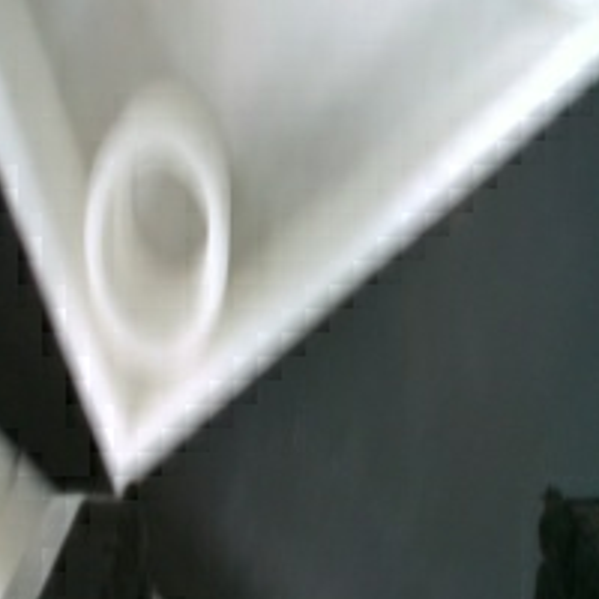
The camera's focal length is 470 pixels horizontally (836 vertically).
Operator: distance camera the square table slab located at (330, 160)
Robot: In camera coordinates, the square table slab located at (330, 160) has a depth of 14.3 cm.
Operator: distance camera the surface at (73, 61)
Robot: In camera coordinates, the surface at (73, 61) has a depth of 13.0 cm.
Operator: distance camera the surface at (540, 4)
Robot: In camera coordinates, the surface at (540, 4) has a depth of 14.1 cm.
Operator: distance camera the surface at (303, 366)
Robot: In camera coordinates, the surface at (303, 366) has a depth of 15.7 cm.
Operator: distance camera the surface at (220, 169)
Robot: In camera coordinates, the surface at (220, 169) has a depth of 13.0 cm.
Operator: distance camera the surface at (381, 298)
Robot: In camera coordinates, the surface at (381, 298) has a depth of 15.6 cm.
